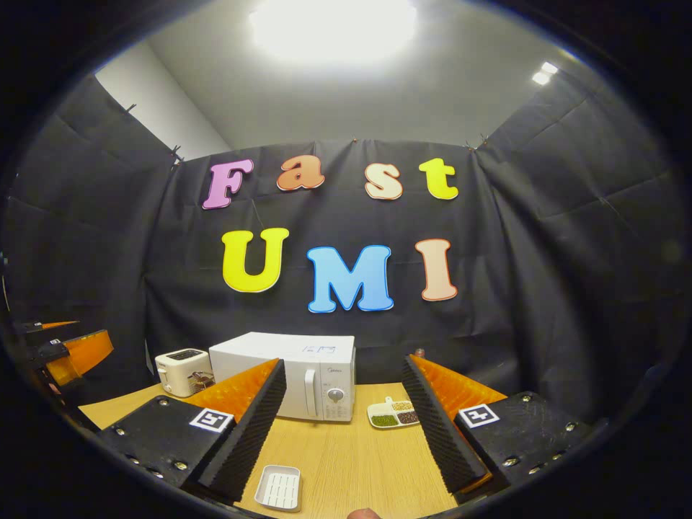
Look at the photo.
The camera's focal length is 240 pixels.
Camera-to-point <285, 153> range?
111.2 cm.
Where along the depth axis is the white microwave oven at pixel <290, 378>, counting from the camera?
50.5 cm.
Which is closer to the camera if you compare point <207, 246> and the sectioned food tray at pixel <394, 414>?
The sectioned food tray at pixel <394, 414>.
